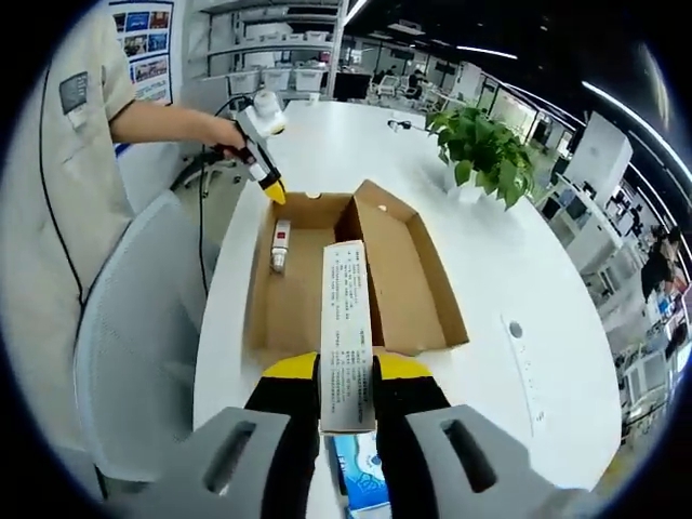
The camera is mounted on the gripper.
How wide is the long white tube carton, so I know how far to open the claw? Somewhere near 1.0 inches.
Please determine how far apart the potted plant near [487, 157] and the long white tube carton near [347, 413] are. Estimated: 24.9 inches.
